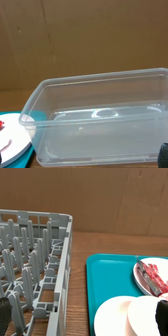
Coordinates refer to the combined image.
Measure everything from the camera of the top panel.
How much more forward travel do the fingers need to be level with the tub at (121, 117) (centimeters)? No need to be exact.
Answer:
Approx. 14 cm
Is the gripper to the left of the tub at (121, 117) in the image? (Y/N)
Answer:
Y
